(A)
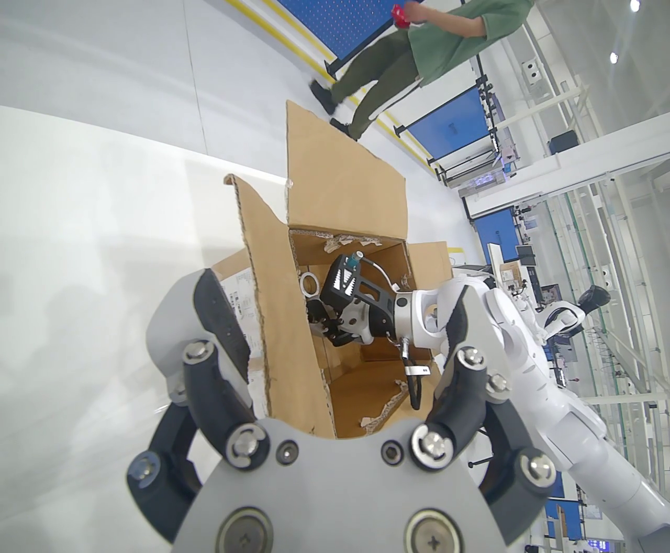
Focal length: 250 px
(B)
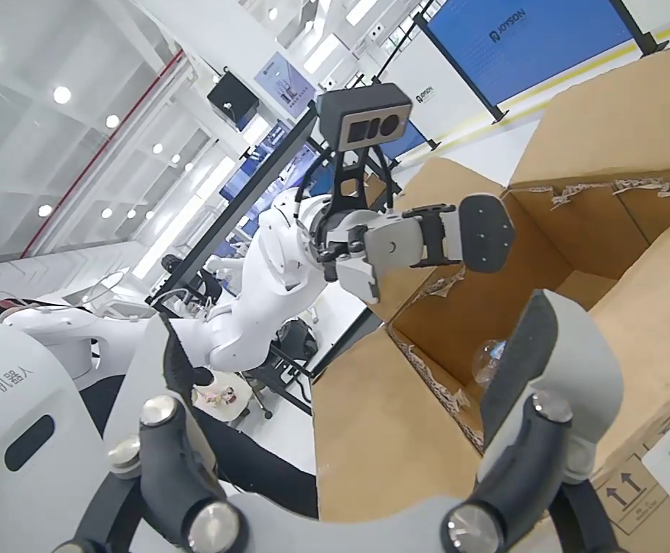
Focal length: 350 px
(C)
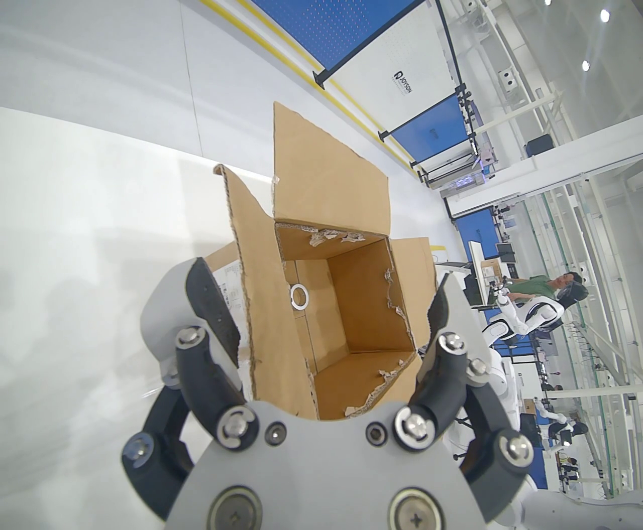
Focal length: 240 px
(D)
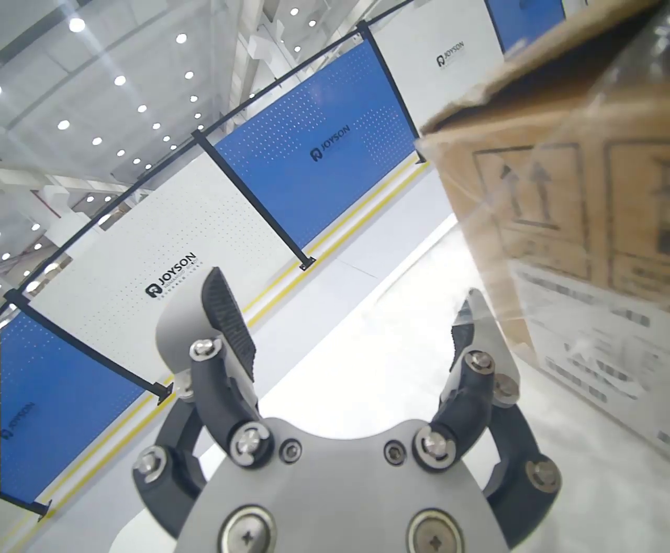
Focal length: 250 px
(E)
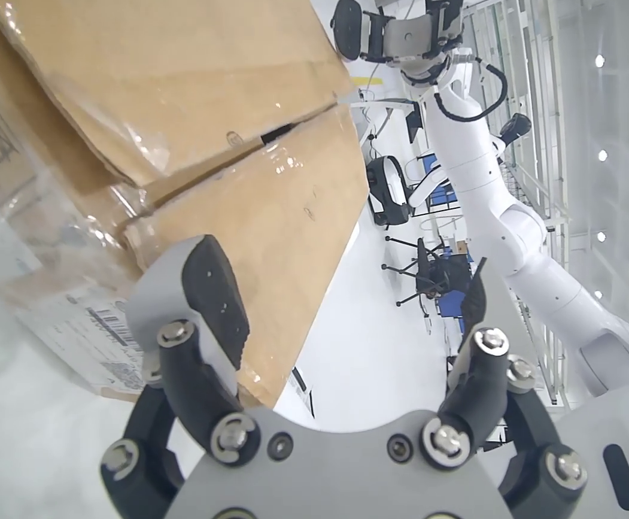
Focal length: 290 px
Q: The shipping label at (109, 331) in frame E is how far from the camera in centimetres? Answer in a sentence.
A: Its depth is about 14 cm.
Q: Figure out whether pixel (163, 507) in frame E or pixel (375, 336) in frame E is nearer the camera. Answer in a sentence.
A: I'd say pixel (163, 507) in frame E.
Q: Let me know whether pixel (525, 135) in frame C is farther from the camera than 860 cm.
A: No
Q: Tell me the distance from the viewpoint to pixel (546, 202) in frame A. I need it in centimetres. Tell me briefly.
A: Roughly 484 cm from the viewpoint.
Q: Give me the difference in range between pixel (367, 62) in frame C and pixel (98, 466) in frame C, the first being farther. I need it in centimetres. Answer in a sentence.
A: Pixel (367, 62) in frame C is farther by 187 cm.
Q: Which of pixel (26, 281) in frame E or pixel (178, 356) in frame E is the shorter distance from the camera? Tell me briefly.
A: Pixel (178, 356) in frame E, it seems.
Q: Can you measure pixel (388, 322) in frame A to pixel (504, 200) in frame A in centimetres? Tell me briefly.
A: Close to 577 cm.
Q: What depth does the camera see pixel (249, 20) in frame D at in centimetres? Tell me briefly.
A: Approximately 429 cm.
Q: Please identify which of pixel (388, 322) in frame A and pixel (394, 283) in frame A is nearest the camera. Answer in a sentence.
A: It's pixel (388, 322) in frame A.
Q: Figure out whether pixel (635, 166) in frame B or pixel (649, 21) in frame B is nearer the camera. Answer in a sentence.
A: Pixel (635, 166) in frame B is closest.
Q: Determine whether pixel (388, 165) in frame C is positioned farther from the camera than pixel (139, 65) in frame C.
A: Yes
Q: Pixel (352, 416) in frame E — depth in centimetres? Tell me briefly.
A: Maybe 211 cm.
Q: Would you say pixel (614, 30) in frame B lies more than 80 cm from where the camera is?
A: Yes
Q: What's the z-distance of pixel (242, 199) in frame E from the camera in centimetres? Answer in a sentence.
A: I'd estimate 16 cm.
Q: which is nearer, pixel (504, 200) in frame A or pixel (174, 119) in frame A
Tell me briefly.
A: pixel (174, 119) in frame A
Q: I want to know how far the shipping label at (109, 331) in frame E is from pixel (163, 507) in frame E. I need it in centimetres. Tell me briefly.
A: 11 cm
